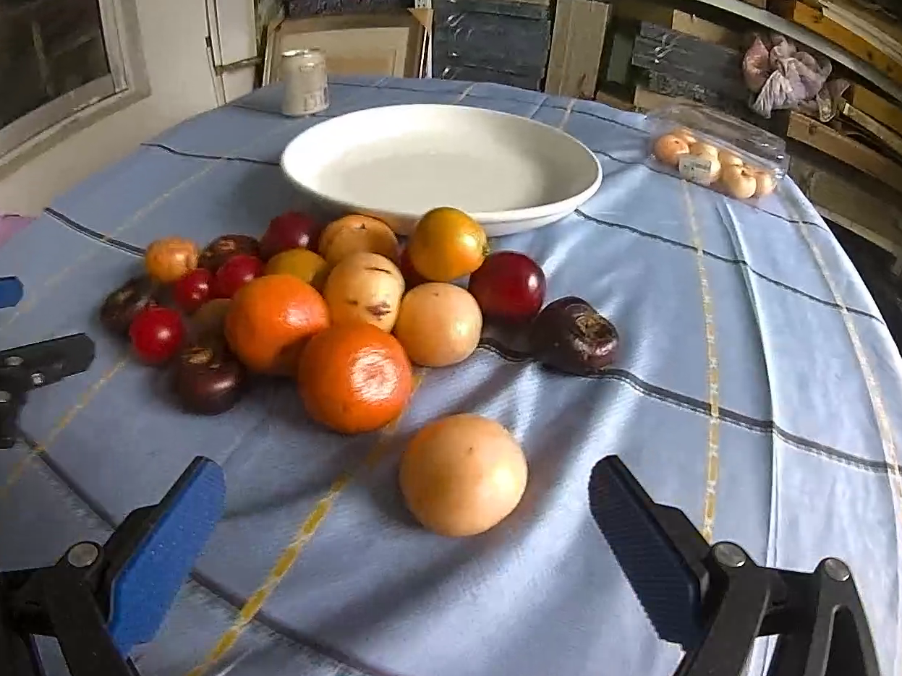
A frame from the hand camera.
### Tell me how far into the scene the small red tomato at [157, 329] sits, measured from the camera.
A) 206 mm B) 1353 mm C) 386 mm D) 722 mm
A

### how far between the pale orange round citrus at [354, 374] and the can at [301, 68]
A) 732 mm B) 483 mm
B

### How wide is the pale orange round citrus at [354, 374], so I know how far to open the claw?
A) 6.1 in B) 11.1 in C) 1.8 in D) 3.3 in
C

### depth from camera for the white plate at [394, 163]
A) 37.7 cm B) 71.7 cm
A

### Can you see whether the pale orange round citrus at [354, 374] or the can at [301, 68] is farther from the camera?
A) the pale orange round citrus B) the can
B

